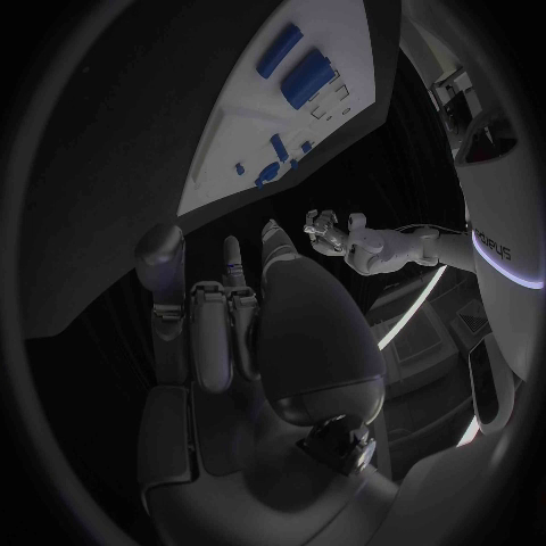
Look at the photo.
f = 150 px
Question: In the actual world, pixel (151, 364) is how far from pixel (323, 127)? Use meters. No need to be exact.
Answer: 1.22m

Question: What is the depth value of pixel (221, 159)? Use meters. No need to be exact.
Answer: 0.19m

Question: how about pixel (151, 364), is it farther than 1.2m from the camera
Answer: Nope

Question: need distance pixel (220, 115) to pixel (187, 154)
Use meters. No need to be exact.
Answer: 0.07m

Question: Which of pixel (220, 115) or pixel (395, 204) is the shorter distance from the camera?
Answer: Pixel (220, 115)

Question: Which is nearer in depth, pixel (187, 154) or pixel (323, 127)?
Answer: Pixel (187, 154)

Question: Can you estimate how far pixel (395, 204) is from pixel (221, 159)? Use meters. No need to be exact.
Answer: 1.54m

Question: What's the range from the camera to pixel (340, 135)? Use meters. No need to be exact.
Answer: 0.42m

